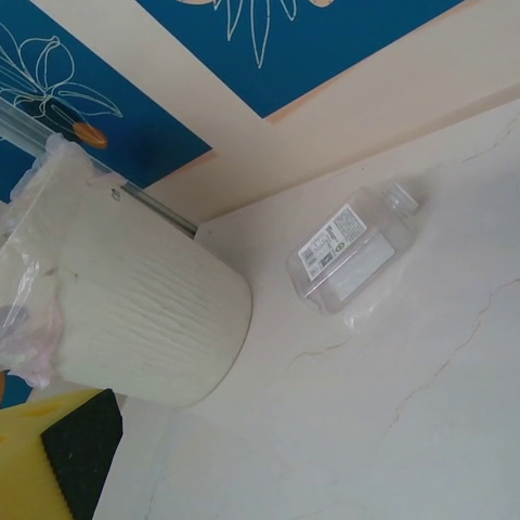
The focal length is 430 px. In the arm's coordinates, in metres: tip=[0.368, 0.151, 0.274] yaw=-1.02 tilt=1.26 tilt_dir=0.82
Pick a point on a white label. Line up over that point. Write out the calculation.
White label: pixel (343, 228)
Spot straight below the gripper: right of the picture
Offset right in the picture ≈ -0.144 m
Offset up in the picture ≈ 0.300 m
Picture right, in the arm's axes = (cos(yaw), sin(yaw)) = (cos(-1.02), sin(-1.02)) = (0.523, -0.852)
Picture up, in the arm's axes = (-sin(yaw), cos(yaw)) = (0.852, 0.523)
Move = offset right × picture right + offset up × picture up = -0.144 × (0.523, -0.852) + 0.300 × (0.852, 0.523) = (0.180, 0.280) m
Goal = tip + move = (0.368, 0.151) + (0.180, 0.280) = (0.548, 0.431) m
Distance to move = √(0.180² + 0.280²) = 0.333 m
Lined up to begin with (within 0.02 m)? 0.333 ≥ 0.02, so no
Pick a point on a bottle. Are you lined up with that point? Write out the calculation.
Bottle: pixel (365, 235)
Spot straight below the gripper: right of the picture
Offset right in the picture ≈ -0.117 m
Offset up in the picture ≈ 0.272 m
Picture right, in the arm's axes = (cos(yaw), sin(yaw)) = (cos(-1.02), sin(-1.02)) = (0.523, -0.852)
Picture up, in the arm's axes = (-sin(yaw), cos(yaw)) = (0.852, 0.523)
Move = offset right × picture right + offset up × picture up = -0.117 × (0.523, -0.852) + 0.272 × (0.852, 0.523) = (0.171, 0.242) m
Goal = tip + move = (0.368, 0.151) + (0.171, 0.242) = (0.539, 0.393) m
Distance to move = √(0.171² + 0.242²) = 0.296 m
Lined up (within 0.02 m)? 0.296 ≥ 0.02, so no
